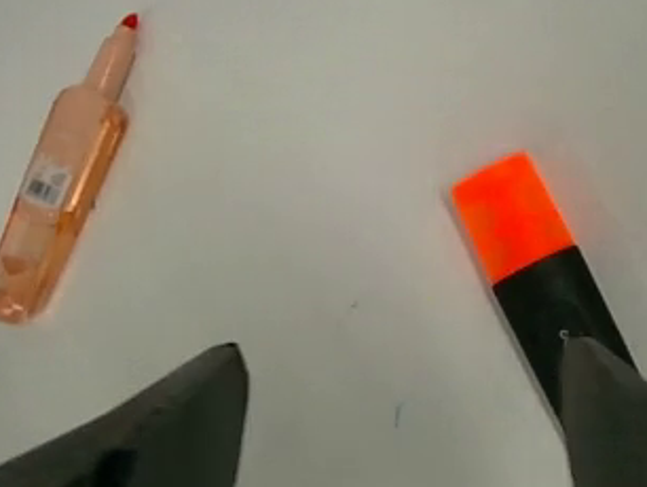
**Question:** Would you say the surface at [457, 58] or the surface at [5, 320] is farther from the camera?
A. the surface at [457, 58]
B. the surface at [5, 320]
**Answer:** B.

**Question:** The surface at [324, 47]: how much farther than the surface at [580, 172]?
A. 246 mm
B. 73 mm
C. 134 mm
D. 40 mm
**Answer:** D.

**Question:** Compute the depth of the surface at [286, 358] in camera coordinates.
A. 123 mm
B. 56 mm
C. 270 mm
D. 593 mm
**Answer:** C.

